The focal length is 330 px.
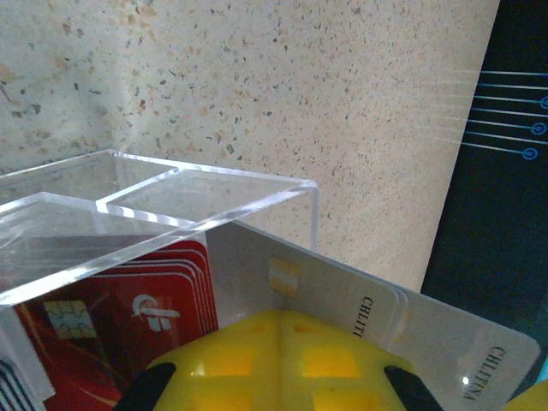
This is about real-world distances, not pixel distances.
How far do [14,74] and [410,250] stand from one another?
1.532 ft

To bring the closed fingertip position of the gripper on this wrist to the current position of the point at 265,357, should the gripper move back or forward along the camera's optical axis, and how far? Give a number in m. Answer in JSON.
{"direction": "back", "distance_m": 0.027}

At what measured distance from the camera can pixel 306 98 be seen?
180 millimetres

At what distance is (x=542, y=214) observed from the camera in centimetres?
50.2

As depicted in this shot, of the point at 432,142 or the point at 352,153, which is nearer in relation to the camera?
the point at 352,153

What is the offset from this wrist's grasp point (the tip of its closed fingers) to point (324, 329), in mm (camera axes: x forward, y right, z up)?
(-16, 11, 5)

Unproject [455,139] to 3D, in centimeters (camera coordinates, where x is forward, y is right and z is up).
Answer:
(48.5, 26.6, 9.5)

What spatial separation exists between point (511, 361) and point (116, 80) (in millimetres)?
124

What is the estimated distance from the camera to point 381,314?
73mm

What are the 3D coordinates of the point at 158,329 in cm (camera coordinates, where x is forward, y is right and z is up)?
(7.6, -2.7, -2.9)

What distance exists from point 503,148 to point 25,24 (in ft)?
1.979

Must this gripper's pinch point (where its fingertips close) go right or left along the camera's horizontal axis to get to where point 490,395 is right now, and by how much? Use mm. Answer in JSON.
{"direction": "right", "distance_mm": 45}

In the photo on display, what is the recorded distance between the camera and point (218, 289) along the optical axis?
98mm

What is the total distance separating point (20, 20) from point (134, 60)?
0.098 ft

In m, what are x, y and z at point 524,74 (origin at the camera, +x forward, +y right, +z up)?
(0.481, 0.366, 0.191)

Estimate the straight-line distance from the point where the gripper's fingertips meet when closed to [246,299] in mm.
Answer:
12

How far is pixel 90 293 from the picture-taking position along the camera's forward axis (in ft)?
0.231

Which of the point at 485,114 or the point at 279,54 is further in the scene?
the point at 485,114

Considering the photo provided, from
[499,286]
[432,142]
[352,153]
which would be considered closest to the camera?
[352,153]

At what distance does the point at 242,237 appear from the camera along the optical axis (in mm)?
88

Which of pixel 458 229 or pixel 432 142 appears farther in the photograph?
pixel 458 229

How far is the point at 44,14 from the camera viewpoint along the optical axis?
0.277 ft

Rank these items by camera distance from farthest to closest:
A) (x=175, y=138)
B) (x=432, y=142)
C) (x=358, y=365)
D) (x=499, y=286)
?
(x=499, y=286) > (x=432, y=142) > (x=175, y=138) > (x=358, y=365)

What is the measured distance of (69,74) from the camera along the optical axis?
92mm

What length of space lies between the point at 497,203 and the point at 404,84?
0.372 metres

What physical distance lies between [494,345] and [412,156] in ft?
1.027

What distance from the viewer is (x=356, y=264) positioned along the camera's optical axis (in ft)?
1.020
